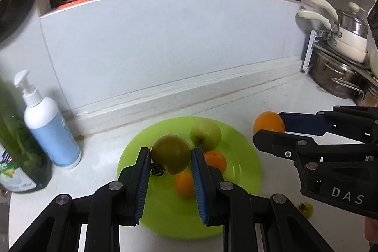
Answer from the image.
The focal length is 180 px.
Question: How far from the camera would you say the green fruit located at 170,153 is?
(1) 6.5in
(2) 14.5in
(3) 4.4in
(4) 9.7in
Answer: 3

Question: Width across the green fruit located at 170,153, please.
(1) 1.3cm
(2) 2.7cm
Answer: 2

